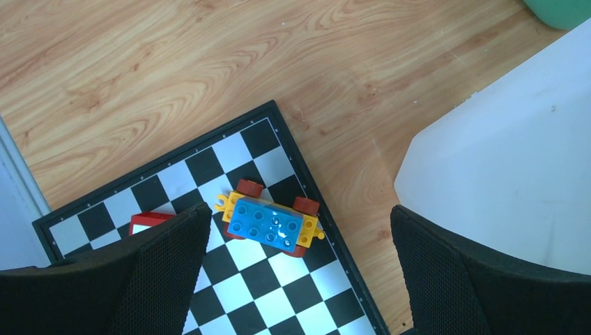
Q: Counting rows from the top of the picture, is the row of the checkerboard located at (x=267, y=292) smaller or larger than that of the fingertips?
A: larger
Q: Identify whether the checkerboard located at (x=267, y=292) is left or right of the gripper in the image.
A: left
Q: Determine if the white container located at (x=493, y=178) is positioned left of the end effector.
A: no
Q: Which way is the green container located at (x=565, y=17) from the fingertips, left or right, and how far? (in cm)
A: 29.3 centimeters right
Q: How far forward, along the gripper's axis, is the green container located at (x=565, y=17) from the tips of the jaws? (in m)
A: about 0.270 meters
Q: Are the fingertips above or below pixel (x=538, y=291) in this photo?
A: above
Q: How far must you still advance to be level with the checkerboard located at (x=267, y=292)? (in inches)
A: about 1.2 inches
